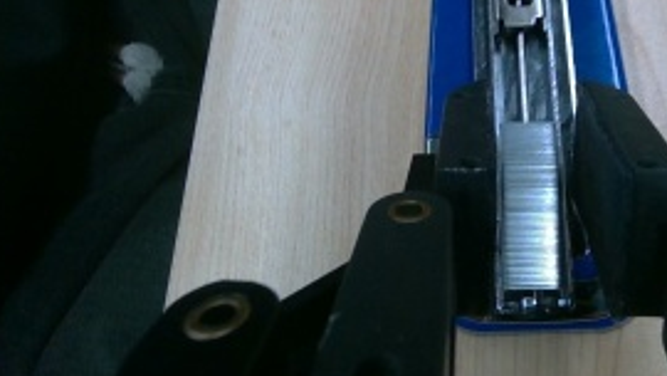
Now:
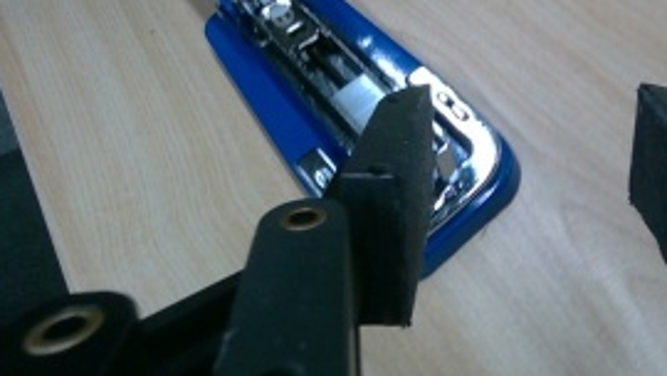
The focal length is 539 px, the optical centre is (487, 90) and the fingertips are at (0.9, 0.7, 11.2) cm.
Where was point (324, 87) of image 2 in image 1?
[500, 87]
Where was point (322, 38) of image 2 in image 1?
[538, 26]
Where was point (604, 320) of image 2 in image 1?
out of view
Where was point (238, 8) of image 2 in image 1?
out of view
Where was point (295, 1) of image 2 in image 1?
out of view
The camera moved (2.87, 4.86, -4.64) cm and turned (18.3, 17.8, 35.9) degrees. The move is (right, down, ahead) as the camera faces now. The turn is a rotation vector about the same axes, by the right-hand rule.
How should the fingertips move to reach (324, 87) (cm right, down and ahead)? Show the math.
Same point in image 1: (500, 87)
Lens distortion: small
Without the rotation = (500, 87) rotated by (-18.3, -17.8, -35.9) degrees = (387, 305)
Parallax in y = 305 - 87 = 218 px
Pixels from centre = 305 - 90 = 215 px
Depth = (focal length * move down - pixels from centre * move ahead) / parallax = (539 * 4.86 - 215 * (-4.64)) / 218 = (2619.54 - (-997.6)) / 218 = 3617.14 / 218 = 16.6 cm
Right of the camera = (x - centre x) * depth / focal length = (324 - 487) * 16.6 / 539 = -5.0 cm
Down from the camera = (y - centre y) * depth / focal length = (87 - 90) * 16.6 / 539 = -0.1 cm
From the fingertips = (right, down, depth) - fingertips = (-5.0, -0.1, 16.6) - (0.9, 0.7, 11.2) = (-5.9, -0.8, 5.4) cm
Between the fingers? no
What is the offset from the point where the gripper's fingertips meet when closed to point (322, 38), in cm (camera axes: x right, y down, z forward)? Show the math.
Same point in image 1: (538, 26)
Lens distortion: small
Without the rotation = (538, 26) rotated by (-18.3, -17.8, -35.9) degrees = (383, 225)
Parallax in y = 225 - 38 = 187 px
Pixels from centre = 225 - 90 = 135 px
Depth = (focal length * move down - pixels from centre * move ahead) / parallax = (539 * 4.86 - 135 * (-4.64)) / 187 = (2619.54 - (-626.4)) / 187 = 3245.94 / 187 = 17.4 cm
Right of the camera = (x - centre x) * depth / focal length = (322 - 487) * 17.4 / 539 = -5.3 cm
Down from the camera = (y - centre y) * depth / focal length = (38 - 90) * 17.4 / 539 = -1.7 cm
From the fingertips = (right, down, depth) - fingertips = (-5.3, -1.7, 17.4) - (0.9, 0.7, 11.2) = (-6.2, -2.4, 6.2) cm
Between the fingers? no
